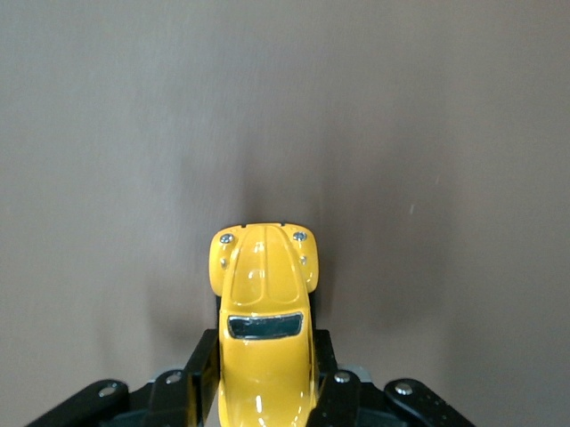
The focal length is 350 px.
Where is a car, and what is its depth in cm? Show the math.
Position in the image: (264, 264)
Endpoints: (218, 325), (312, 325)
Apparent size = 312 − 218 = 94 px
Real size ≈ 3.6 cm
Depth = focal length × real size ÷ apparent size = 350 × 3.6 ÷ 94 = 13.4 cm
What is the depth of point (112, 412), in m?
0.103
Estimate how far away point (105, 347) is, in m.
0.152
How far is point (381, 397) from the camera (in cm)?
11.1
